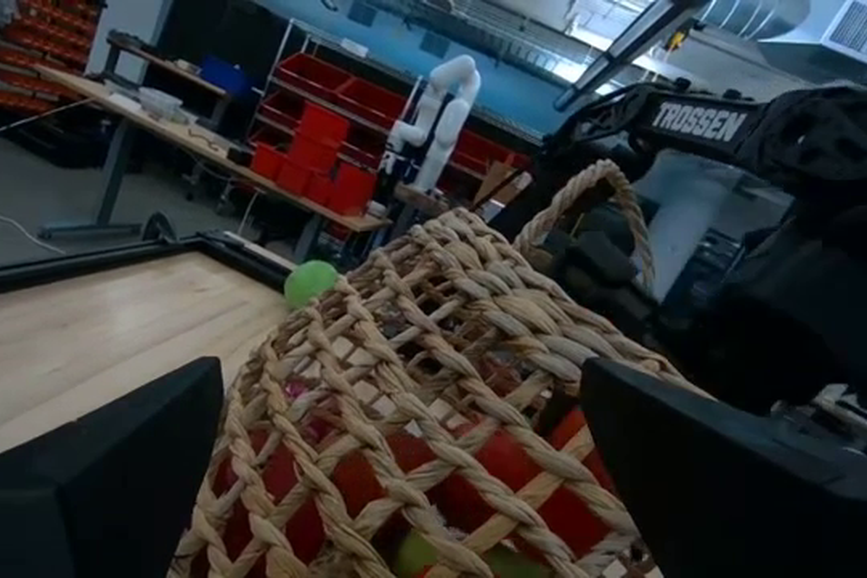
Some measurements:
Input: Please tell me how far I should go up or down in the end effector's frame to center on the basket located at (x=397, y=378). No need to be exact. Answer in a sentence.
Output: The up/down offset of the basket located at (x=397, y=378) from the tool axis, in the gripper's frame, is 3 cm down.
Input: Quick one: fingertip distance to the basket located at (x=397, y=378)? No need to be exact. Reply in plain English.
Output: Straight-line range from the fingertips to the basket located at (x=397, y=378): 6 cm.
